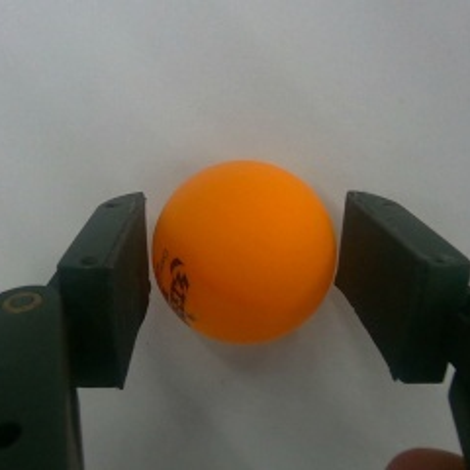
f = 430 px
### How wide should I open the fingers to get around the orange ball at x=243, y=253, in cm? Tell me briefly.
Maybe 4 centimeters.

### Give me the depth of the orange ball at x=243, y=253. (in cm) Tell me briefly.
About 8 centimeters.

